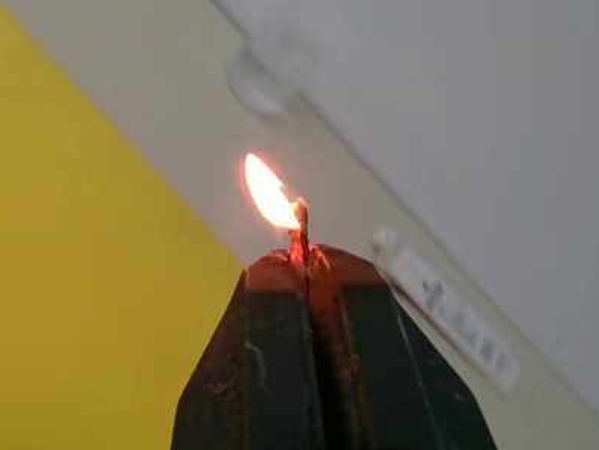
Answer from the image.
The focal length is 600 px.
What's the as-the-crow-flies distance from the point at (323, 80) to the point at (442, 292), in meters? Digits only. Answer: 0.245
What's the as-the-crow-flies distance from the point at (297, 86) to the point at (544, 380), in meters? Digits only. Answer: 0.398
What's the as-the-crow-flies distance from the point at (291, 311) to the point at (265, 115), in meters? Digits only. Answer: 0.493
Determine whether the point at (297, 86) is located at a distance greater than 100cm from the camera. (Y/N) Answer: N.
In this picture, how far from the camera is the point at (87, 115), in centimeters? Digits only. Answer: 37.1
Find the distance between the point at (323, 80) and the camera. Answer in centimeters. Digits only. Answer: 62.2
